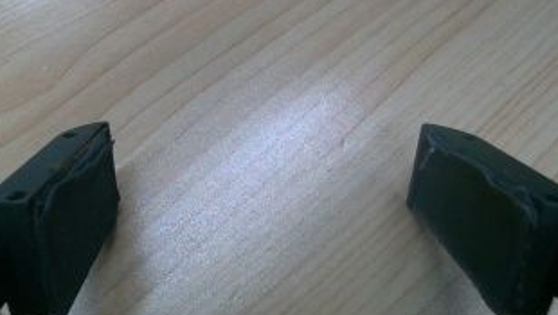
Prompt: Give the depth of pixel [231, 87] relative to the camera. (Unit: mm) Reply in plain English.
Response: Pixel [231, 87] lies at roughly 119 millimeters from the camera.

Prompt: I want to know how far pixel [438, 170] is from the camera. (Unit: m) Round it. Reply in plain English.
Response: From the lens, pixel [438, 170] is about 0.08 meters away.

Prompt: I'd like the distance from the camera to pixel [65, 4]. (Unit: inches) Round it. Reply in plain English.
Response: From the lens, pixel [65, 4] is about 5 inches away.

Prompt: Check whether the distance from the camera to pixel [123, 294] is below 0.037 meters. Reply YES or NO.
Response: NO

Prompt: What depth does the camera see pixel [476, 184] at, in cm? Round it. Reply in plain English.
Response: Seen from the camera, pixel [476, 184] lies at a depth of 7 centimeters.

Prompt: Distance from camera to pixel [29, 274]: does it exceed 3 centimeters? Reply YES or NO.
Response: YES

